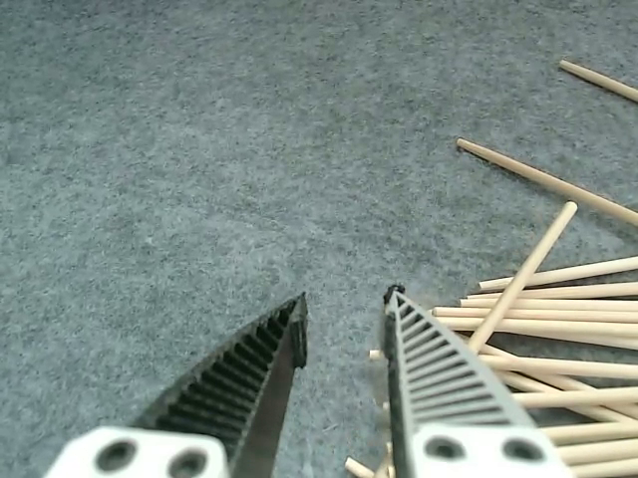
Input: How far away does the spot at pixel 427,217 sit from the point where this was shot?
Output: 9.1 inches or so.
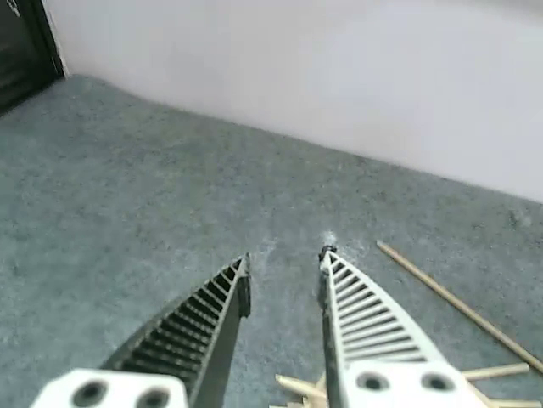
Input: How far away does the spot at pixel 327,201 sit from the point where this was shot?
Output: 17.8 inches or so.
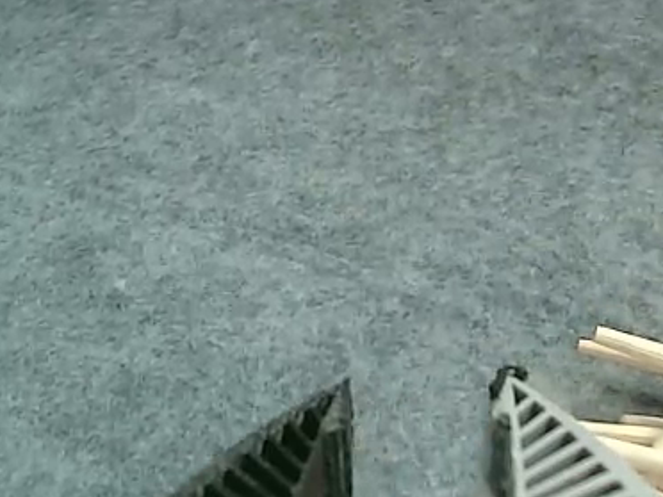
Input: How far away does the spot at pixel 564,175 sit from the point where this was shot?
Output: 9.6 inches or so.
